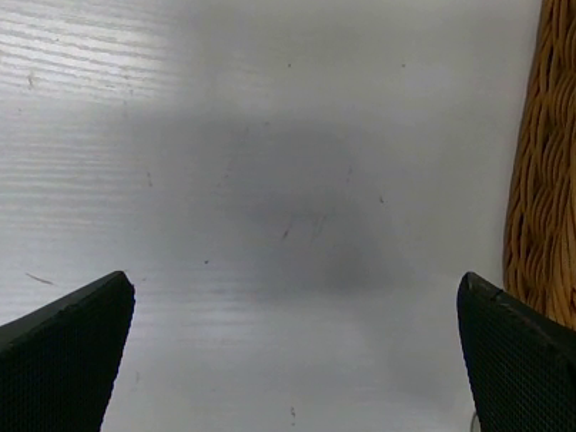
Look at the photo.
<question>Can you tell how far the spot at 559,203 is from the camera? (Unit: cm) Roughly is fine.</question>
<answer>about 24 centimeters</answer>
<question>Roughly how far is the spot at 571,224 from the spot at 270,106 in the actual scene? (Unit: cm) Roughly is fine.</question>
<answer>about 14 centimeters</answer>
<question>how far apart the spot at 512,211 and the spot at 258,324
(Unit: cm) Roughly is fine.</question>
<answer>about 14 centimeters</answer>
